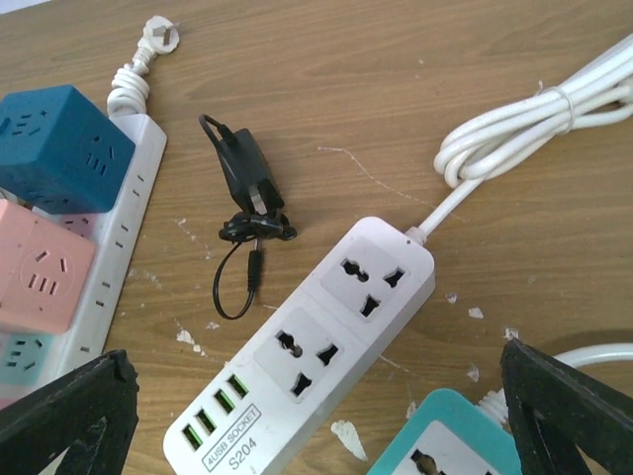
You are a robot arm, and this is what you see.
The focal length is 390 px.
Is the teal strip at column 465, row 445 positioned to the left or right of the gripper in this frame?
Right
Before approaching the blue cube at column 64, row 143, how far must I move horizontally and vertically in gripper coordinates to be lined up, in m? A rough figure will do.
Left by 0.15 m, up by 0.02 m
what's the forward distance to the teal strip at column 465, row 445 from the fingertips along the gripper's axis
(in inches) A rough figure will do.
About 1 in
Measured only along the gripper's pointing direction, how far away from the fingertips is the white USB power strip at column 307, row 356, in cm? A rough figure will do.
About 7 cm
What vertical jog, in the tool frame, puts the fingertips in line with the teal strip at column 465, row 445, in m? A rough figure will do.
Down by 0.07 m
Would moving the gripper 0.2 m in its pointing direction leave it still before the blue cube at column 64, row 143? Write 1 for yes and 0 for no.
0
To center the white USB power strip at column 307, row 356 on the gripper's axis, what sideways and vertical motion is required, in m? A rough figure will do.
Left by 0.01 m, down by 0.06 m
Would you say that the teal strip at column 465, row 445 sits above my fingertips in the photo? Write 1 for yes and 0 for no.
0
